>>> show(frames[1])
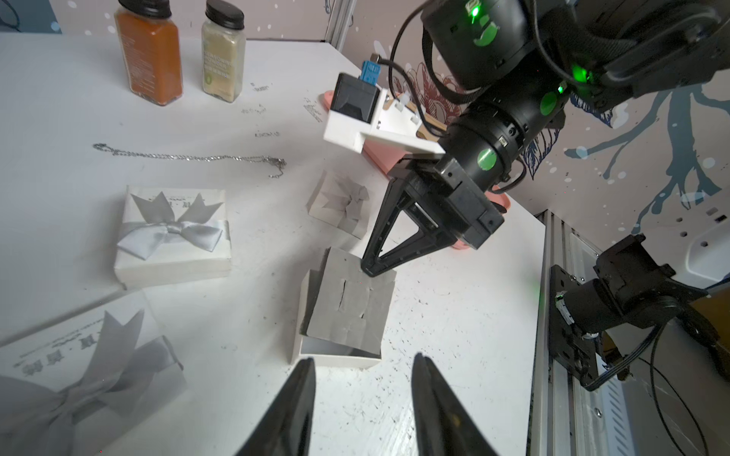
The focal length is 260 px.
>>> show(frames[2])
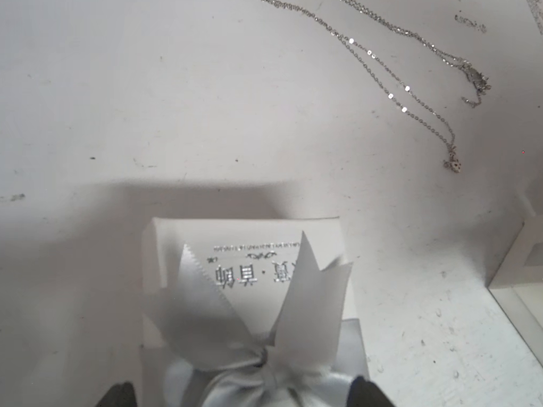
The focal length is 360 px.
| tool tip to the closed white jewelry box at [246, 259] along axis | 3.6 cm |
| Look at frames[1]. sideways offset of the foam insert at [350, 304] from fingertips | 1.1 cm left |
